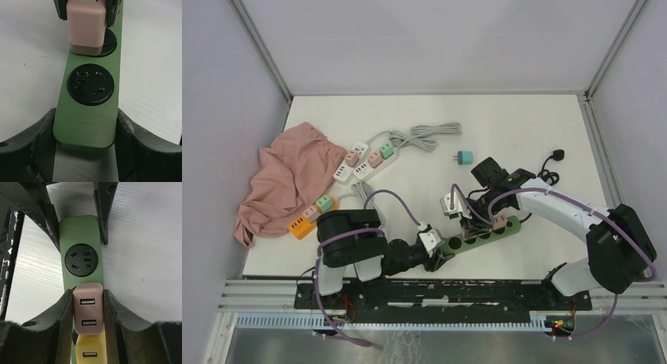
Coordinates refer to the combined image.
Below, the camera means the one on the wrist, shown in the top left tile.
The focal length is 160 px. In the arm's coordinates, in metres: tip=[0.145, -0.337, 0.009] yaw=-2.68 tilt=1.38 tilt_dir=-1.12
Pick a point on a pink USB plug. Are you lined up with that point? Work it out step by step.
Pink USB plug: pixel (85, 24)
Going straight down, the gripper lands at: (86, 111)
Offset right in the picture ≈ -0.003 m
Offset up in the picture ≈ 0.034 m
Picture right, in the arm's axes = (cos(yaw), sin(yaw)) = (cos(-2.68), sin(-2.68)) = (-0.895, -0.445)
Picture up, in the arm's axes = (-sin(yaw), cos(yaw)) = (0.445, -0.895)
Move = offset right × picture right + offset up × picture up = -0.003 × (-0.895, -0.445) + 0.034 × (0.445, -0.895) = (0.018, -0.029) m
Goal = tip + move = (0.145, -0.337) + (0.018, -0.029) = (0.163, -0.366) m
Distance to move = √(0.018² + (-0.029)²) = 0.034 m
Lined up (within 0.02 m)? 0.034 ≥ 0.02, so no
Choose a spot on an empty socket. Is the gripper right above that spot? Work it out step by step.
Empty socket: pixel (91, 84)
Going straight down, the gripper lands at: (86, 111)
Offset right in the picture ≈ 0.002 m
Offset up in the picture ≈ 0.009 m
Picture right, in the arm's axes = (cos(yaw), sin(yaw)) = (cos(-2.68), sin(-2.68)) = (-0.895, -0.445)
Picture up, in the arm's axes = (-sin(yaw), cos(yaw)) = (0.445, -0.895)
Move = offset right × picture right + offset up × picture up = 0.002 × (-0.895, -0.445) + 0.009 × (0.445, -0.895) = (0.002, -0.009) m
Goal = tip + move = (0.145, -0.337) + (0.002, -0.009) = (0.147, -0.346) m
Distance to move = √(0.002² + (-0.009)²) = 0.009 m
Lined up (within 0.02 m)? 0.009 < 0.02, so yes
